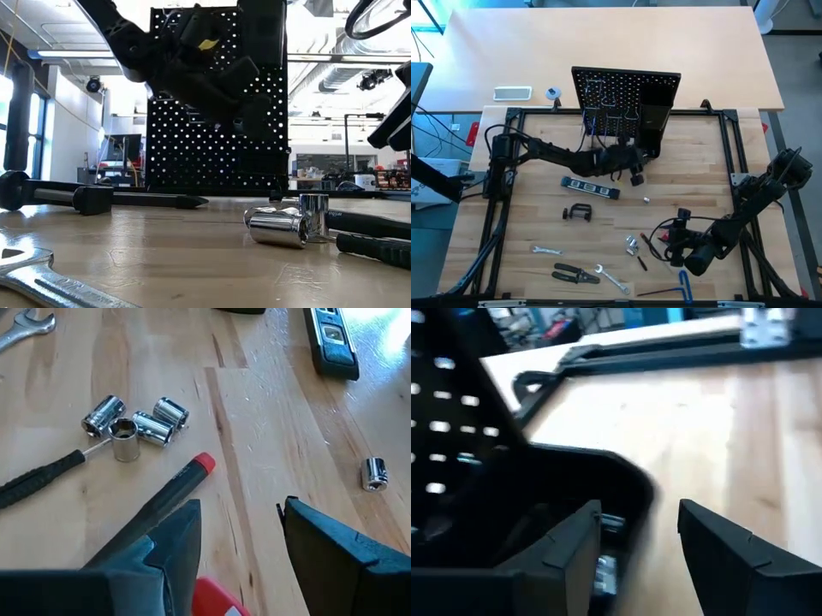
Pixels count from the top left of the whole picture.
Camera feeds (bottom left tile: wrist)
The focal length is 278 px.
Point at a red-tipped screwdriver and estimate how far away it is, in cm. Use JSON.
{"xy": [175, 493], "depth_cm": 16.3}
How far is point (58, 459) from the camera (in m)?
0.166
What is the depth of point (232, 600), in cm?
14.0
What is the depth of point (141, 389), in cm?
21.6
